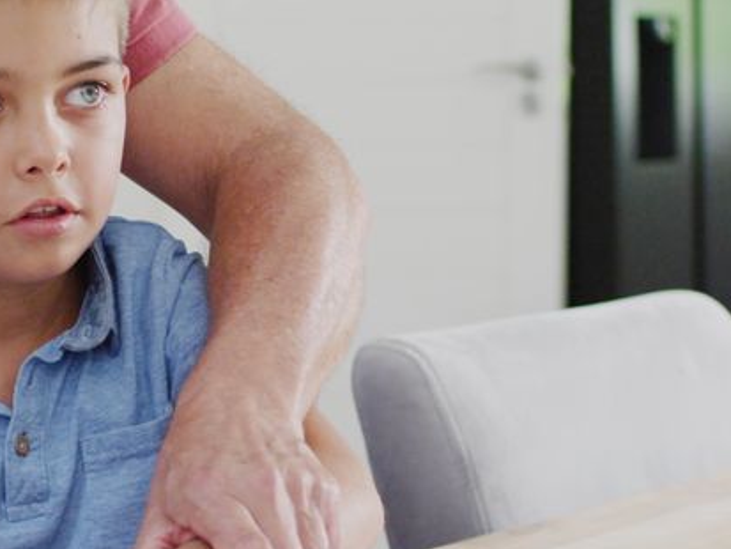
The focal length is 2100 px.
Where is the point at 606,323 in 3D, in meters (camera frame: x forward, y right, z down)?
(1.76, 0.20, 0.04)

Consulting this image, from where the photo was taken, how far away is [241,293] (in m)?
1.37

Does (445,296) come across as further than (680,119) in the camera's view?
No

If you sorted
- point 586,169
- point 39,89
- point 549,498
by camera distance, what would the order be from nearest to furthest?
point 39,89, point 549,498, point 586,169

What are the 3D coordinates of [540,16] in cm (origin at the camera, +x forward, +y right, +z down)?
(421, 35, -51)

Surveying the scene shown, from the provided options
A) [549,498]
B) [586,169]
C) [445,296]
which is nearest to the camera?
[549,498]

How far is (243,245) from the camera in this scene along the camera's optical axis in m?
1.43

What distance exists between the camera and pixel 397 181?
4226 mm

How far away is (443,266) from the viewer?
4258 mm

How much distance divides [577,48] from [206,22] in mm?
1305

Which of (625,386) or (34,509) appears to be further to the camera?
(625,386)

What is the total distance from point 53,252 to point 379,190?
9.62ft

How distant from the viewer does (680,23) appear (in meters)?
5.26

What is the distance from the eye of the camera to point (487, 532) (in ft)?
5.11

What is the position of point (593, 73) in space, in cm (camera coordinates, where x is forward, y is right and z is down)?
(507, 54, -48)

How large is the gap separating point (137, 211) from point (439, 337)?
2.45 metres

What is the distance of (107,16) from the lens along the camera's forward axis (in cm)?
134

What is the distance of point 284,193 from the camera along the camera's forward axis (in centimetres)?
146

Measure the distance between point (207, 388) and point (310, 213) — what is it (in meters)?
0.24

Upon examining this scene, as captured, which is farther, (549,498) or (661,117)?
(661,117)

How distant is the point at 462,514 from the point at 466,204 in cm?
272

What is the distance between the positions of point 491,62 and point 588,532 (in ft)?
9.55

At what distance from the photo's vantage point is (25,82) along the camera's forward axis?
128 cm
